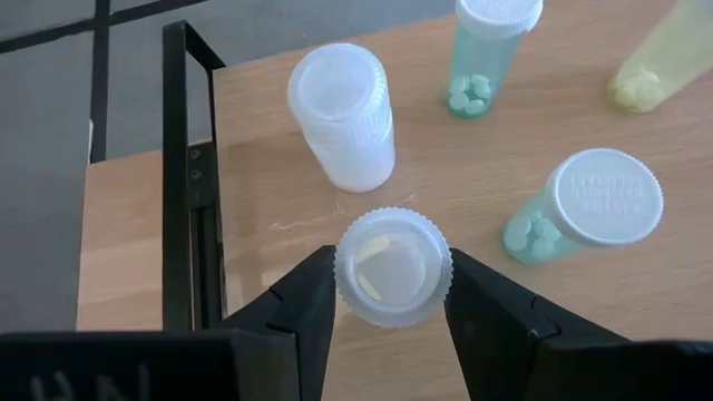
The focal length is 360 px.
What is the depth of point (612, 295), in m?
0.140
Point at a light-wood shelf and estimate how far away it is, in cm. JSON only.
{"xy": [624, 291], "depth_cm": 14.0}
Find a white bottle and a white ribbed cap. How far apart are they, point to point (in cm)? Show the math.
White bottle: at (339, 111), depth ≈ 10.8 cm
White ribbed cap: at (392, 267), depth ≈ 9.5 cm
Difference in the image plane ≈ 4.7 cm
Depth difference = 10.8 - 9.5 = 1.3 cm
Distance = √(difference in the image plane² + depth difference²) = √(4.7² + 1.3²) = 4.9 cm
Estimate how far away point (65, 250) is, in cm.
128.4
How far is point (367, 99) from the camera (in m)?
0.109
